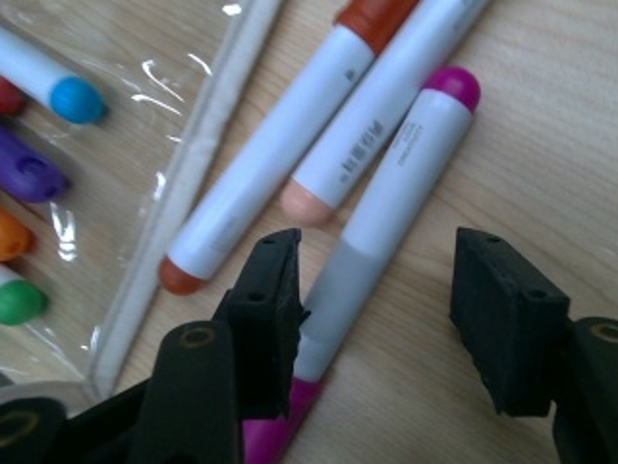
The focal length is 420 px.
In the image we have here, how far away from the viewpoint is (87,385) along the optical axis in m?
0.143

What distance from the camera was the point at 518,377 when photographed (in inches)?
2.65

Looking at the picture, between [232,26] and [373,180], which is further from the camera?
[232,26]

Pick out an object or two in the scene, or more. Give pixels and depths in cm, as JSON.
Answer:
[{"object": "orange-tipped marker", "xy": [265, 161], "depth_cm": 11.8}, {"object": "magenta marker", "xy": [400, 174], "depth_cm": 10.5}]

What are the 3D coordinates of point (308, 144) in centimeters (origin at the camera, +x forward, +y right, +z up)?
(11.7, 0.0, 2.4)

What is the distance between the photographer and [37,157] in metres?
0.148

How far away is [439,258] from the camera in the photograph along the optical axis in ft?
0.370

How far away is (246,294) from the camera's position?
73mm

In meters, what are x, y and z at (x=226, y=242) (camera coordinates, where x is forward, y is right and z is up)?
(0.124, -0.024, -0.003)

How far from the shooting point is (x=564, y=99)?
10.6 centimetres

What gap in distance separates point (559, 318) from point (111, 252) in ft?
0.444

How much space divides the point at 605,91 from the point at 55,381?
0.187 m

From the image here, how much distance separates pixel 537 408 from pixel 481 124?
0.245 feet

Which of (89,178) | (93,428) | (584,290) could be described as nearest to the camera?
(93,428)

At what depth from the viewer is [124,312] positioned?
140mm

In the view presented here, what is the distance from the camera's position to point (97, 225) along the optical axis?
0.149 meters

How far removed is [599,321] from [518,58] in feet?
0.258

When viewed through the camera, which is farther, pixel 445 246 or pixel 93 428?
pixel 445 246
